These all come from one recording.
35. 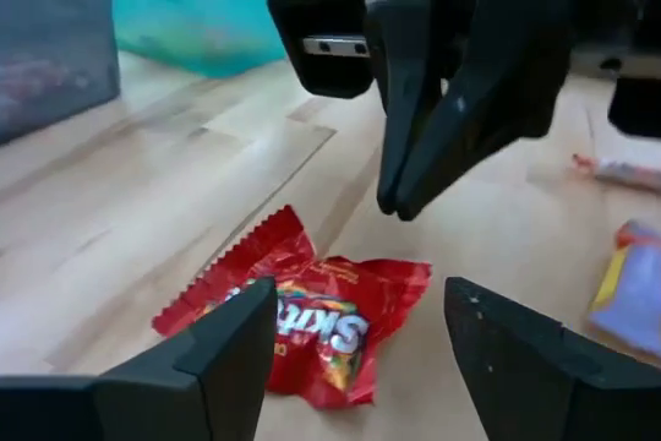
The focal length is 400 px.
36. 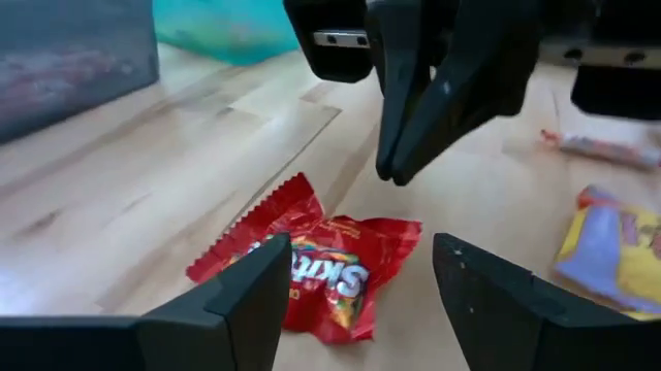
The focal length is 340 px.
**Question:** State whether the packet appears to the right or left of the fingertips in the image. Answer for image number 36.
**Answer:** right

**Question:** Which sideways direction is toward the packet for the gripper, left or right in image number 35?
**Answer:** right

